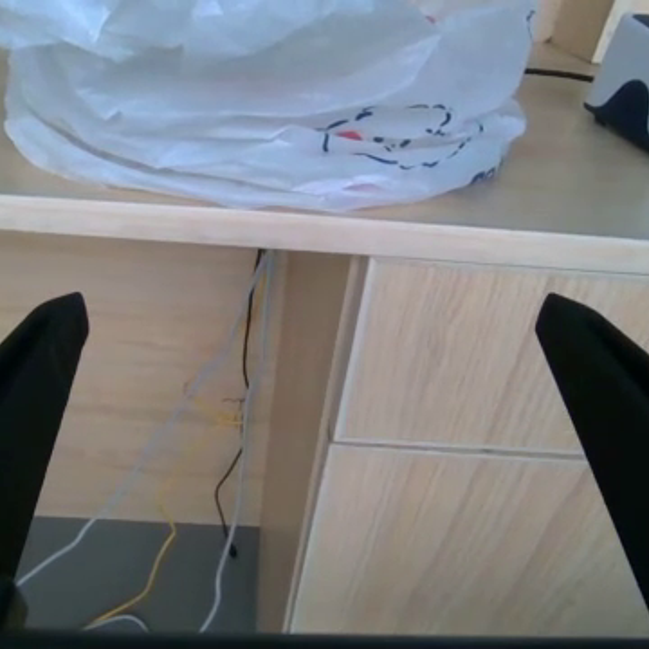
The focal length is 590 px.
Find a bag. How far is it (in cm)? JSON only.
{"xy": [316, 105], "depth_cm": 23.7}
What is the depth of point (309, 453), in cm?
41.7
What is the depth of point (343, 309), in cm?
31.9
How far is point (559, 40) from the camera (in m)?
0.599
